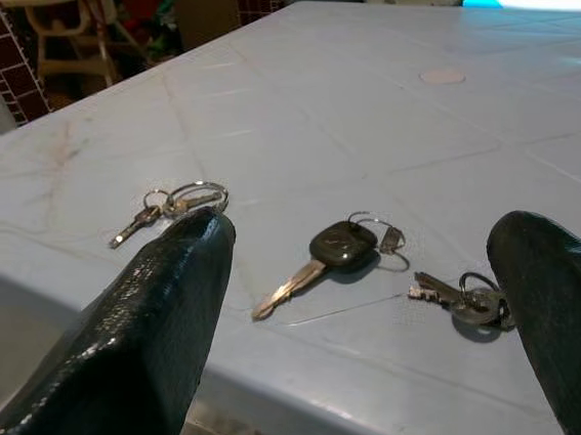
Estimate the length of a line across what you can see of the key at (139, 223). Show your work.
Physical size: about 3.8 cm
Opposite edges: (115, 248), (157, 206)
Size in the image = sqrt((157 - 115)^2 + (248 - 206)^2) = 59 px
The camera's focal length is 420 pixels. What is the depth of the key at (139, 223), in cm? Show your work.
Depth = focal length * physical size / size in the image = 420 * 3.8 / 59 = 27.1 cm
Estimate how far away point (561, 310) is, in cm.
7.4
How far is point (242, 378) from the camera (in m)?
0.173
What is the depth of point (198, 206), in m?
0.271
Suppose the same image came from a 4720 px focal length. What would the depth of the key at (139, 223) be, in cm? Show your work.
Depth = focal length * physical size / size in the image = 4720 * 3.8 / 59 = 304.0 cm
